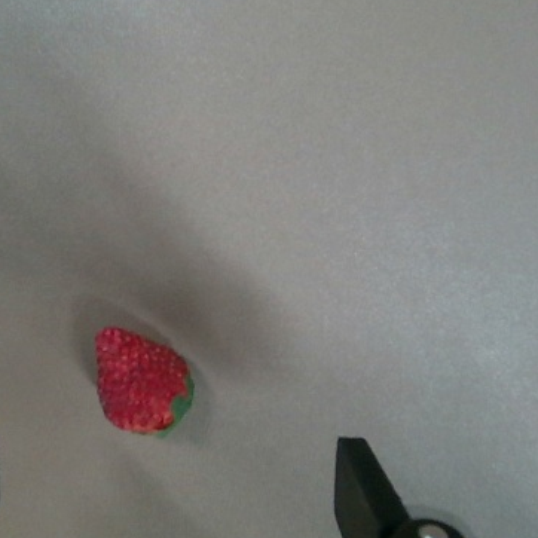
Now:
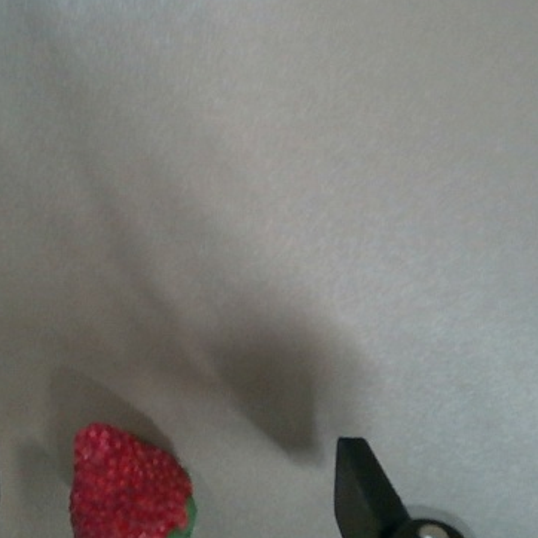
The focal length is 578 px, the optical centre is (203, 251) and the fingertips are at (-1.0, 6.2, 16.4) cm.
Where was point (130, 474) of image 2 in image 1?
[139, 358]
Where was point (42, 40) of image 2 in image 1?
[35, 43]
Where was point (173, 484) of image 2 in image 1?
[173, 365]
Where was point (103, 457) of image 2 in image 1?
[117, 347]
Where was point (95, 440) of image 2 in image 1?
[110, 337]
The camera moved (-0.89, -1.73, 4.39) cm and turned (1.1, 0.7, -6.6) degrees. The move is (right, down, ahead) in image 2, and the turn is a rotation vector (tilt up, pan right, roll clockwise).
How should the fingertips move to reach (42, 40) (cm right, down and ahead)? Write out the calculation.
Match in image 1: (35, 43)
Lens distortion: small, but the point shifts too little to triangulate reliably
Estimated depth ≈ 14.6 cm
Right of the camera = (x - centre x) × depth / focal length = (42 - 203) × 14.6 / 578 = -4.1 cm
Down from the camera = (y - centre y) × depth / focal length = (40 - 251) × 14.6 / 578 = -5.3 cm
From the fingertips = (right, down, depth) - fingertips = (-4.1, -5.3, 14.6) - (-1.0, 6.2, 16.4) = (-3.1, -11.5, -1.8) cm
Is that point where the fingertips would close? no
